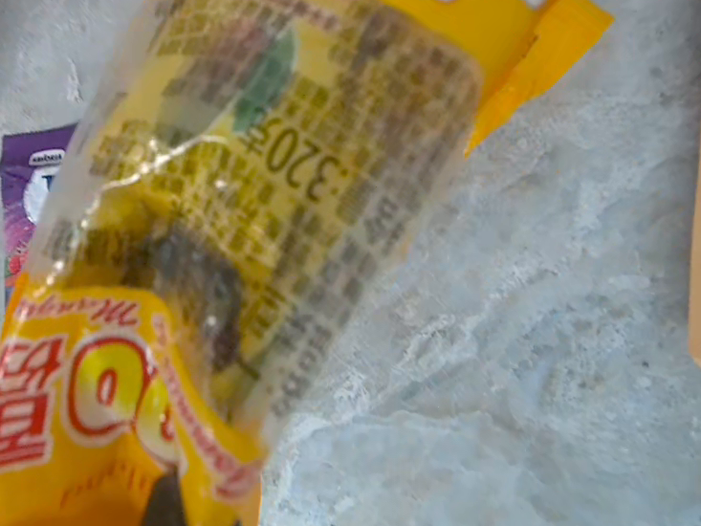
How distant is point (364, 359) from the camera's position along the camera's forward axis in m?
0.36

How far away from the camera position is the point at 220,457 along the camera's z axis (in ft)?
0.29

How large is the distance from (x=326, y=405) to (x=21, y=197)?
0.666ft

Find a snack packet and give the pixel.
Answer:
(310,128)

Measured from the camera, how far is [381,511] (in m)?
0.37

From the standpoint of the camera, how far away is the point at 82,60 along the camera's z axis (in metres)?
0.35

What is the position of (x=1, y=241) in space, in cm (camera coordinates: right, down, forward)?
(-21.2, -1.0, 35.8)

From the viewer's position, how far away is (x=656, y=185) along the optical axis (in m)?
0.36

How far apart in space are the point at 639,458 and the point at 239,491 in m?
0.32

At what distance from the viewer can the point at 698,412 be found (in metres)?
0.37

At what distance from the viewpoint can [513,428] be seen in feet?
1.20

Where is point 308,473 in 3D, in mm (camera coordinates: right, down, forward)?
(-28, 102, 366)

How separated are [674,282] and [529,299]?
0.216 ft

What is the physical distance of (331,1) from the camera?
0.309 feet
